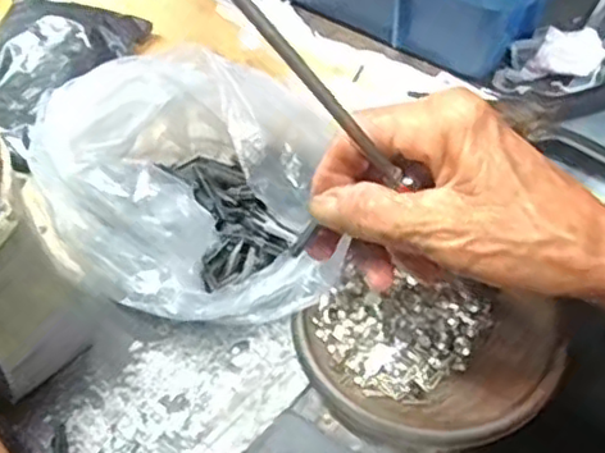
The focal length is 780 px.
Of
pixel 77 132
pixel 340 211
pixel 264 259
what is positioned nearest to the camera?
pixel 340 211

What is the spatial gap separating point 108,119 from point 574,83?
0.858 ft

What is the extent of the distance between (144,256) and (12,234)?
0.065 metres

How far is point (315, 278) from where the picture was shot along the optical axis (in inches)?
13.59

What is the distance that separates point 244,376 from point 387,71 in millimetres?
209

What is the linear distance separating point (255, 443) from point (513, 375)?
0.363ft

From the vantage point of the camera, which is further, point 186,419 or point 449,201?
point 186,419

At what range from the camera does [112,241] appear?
1.068 feet

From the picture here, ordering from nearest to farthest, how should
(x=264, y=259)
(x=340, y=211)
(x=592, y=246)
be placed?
(x=592, y=246), (x=340, y=211), (x=264, y=259)

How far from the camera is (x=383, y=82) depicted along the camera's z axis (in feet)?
1.475

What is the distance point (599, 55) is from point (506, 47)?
50 millimetres

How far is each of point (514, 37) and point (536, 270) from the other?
22.4cm

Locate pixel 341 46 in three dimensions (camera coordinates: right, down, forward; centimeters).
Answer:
(2.4, -10.9, 46.9)

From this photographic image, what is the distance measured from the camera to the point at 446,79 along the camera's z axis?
17.61 inches

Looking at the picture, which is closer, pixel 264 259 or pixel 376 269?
pixel 376 269

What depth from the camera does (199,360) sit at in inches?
13.50

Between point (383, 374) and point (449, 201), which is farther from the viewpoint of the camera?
point (383, 374)

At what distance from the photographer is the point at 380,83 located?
44.9cm

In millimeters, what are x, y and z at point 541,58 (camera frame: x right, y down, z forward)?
(133, -94, 436)

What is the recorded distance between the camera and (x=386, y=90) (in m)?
0.446

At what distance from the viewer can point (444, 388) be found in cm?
32.7

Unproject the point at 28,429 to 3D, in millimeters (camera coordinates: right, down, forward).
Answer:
(-115, 85, 325)

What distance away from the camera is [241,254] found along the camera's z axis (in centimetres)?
36.0
